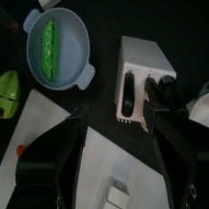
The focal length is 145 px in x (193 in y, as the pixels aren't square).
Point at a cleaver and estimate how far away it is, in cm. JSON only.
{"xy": [128, 94], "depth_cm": 15.4}
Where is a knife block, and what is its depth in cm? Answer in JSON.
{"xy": [144, 79], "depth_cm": 19.5}
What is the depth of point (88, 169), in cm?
30.8
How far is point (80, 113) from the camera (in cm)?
12.2
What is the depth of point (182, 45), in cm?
33.7
